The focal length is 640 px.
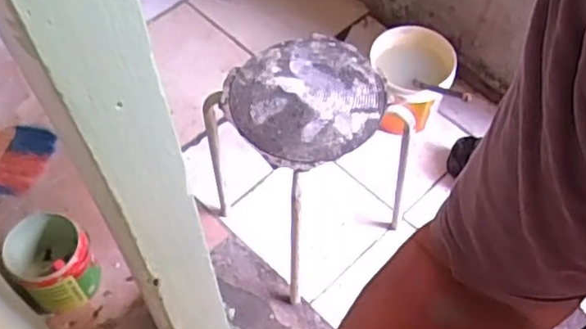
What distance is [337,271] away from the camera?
1.425 m

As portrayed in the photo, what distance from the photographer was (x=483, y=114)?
1708 mm

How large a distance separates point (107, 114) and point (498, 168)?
40.3 cm

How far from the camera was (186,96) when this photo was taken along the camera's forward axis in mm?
1704

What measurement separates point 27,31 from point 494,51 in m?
1.397

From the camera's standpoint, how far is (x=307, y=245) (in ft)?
4.745

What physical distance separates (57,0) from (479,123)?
1392mm

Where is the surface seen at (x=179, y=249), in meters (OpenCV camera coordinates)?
(-0.158, 0.118, 0.883)

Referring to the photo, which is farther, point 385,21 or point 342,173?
point 385,21

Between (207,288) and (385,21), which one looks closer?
(207,288)

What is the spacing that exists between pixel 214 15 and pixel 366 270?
919 millimetres

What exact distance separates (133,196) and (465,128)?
1.132 meters

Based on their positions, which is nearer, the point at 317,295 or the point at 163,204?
the point at 163,204

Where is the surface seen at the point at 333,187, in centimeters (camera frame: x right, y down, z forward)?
(9.8, 5.6, 152.9)

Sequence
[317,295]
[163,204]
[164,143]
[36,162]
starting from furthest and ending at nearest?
1. [36,162]
2. [317,295]
3. [163,204]
4. [164,143]

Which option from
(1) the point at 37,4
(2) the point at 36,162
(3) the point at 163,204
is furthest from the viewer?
(2) the point at 36,162

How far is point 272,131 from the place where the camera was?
1.054 m

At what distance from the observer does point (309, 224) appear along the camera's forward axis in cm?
147.7

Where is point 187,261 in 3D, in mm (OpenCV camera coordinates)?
(-154, 142, 923)

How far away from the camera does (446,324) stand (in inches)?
13.71

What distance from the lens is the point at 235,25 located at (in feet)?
6.211

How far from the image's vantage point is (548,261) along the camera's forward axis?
302mm

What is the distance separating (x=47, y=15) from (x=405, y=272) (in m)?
0.328
